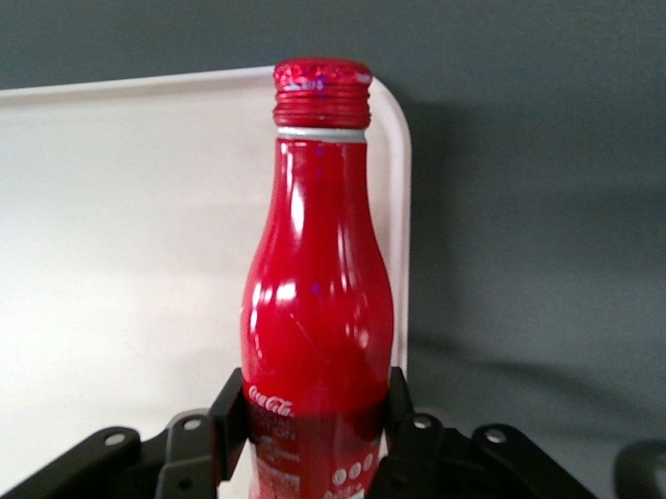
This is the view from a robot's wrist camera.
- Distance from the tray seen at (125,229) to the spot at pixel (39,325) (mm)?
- 85 mm
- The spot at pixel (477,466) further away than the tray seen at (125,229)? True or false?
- false
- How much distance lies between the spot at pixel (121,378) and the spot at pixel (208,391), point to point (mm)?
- 53 mm
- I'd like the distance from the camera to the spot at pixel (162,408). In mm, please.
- 210 mm
